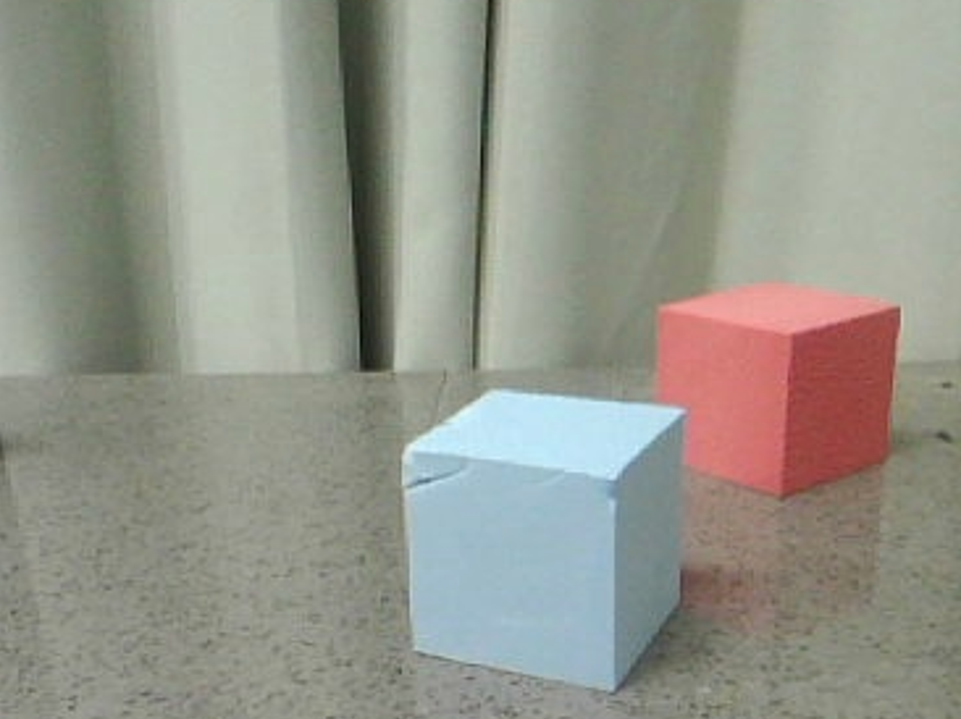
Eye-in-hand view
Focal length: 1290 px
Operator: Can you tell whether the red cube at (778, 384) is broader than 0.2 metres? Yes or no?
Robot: no
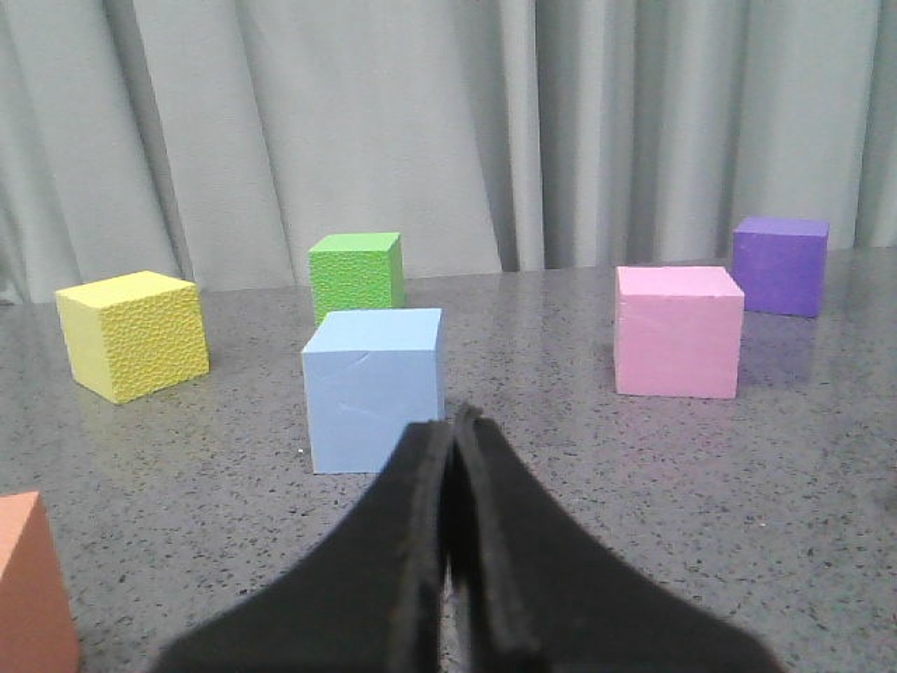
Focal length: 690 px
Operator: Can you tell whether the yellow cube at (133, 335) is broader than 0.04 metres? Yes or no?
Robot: yes
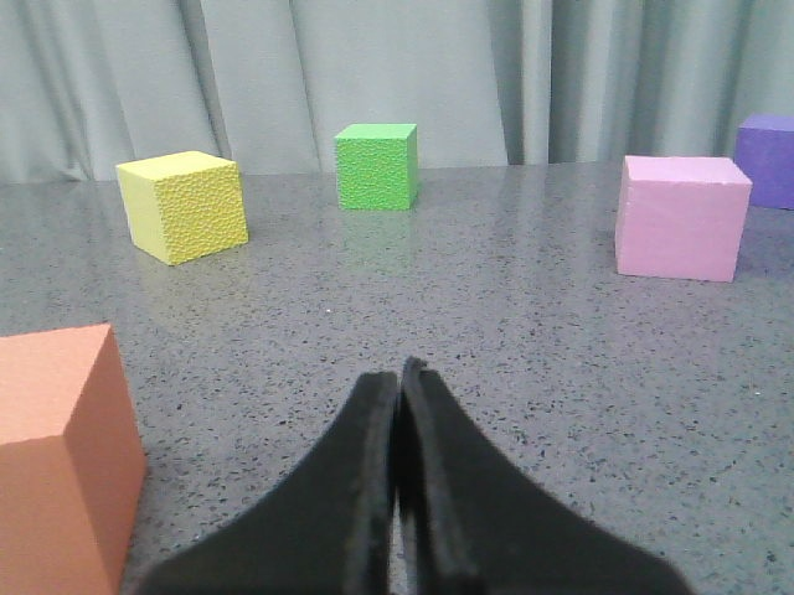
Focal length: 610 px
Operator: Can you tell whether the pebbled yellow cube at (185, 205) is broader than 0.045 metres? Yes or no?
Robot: yes
